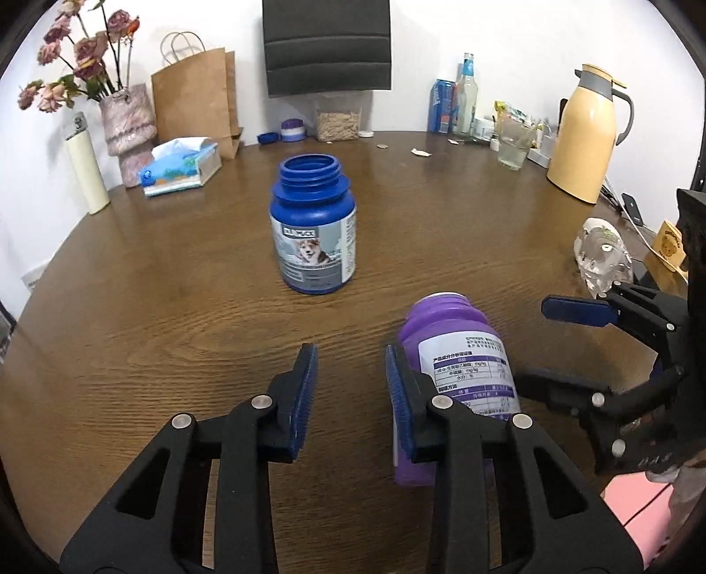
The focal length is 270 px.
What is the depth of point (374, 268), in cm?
24.2
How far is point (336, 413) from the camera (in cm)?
14.9
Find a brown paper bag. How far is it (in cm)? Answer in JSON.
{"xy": [194, 90], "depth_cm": 39.7}
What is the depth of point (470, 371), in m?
0.10
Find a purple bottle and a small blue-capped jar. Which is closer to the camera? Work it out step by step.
Purple bottle: at (449, 341), depth ≈ 11.3 cm
Small blue-capped jar: at (312, 208), depth ≈ 17.1 cm
Depths: 11.3 < 17.1
Answer: purple bottle
